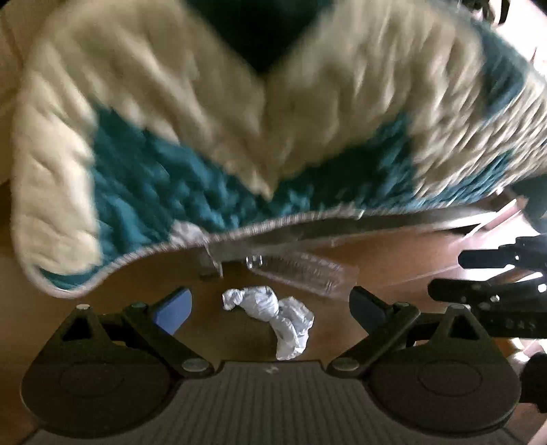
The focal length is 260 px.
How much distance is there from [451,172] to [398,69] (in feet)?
0.39

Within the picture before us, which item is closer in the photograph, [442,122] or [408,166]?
[442,122]

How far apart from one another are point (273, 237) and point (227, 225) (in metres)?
0.13

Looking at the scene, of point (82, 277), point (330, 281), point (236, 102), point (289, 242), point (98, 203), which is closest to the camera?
point (236, 102)

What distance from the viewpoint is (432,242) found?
46.4 cm

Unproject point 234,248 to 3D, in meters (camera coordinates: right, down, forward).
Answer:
(-0.046, 0.024, 0.313)

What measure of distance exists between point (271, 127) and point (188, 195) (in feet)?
0.23

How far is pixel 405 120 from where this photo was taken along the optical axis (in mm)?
114

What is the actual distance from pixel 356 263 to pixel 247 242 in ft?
0.72

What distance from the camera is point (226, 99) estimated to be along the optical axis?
3.81 inches

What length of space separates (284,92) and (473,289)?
6.98 inches

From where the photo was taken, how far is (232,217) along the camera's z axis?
19.7 centimetres

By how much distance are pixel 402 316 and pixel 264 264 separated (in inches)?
13.24

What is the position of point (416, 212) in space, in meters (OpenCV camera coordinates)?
(0.227, -0.024, 0.355)

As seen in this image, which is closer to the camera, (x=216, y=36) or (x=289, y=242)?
(x=216, y=36)

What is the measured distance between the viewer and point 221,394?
4.9cm

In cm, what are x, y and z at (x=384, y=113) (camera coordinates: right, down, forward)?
(5.7, -5.7, 11.0)

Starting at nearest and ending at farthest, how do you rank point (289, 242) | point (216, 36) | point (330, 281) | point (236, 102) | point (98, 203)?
point (216, 36)
point (236, 102)
point (98, 203)
point (289, 242)
point (330, 281)

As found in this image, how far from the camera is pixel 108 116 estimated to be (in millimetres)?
88

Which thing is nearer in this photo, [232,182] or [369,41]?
[369,41]

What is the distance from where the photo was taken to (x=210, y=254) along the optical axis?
31.2 cm

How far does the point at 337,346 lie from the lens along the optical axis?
0.37 meters

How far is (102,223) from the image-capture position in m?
0.13
